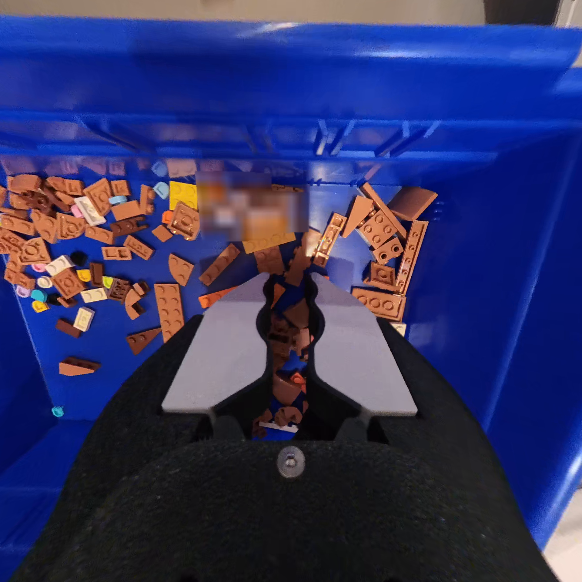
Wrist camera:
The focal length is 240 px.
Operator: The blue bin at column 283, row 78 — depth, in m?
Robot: 0.052 metres
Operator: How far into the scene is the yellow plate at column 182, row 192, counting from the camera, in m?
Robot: 0.142 metres
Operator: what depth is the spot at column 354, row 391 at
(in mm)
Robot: 68 millimetres
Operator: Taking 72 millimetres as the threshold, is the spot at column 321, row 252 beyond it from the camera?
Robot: Yes
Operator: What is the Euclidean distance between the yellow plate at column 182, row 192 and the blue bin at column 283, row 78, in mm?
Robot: 110 millimetres
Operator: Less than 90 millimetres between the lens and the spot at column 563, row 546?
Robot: No
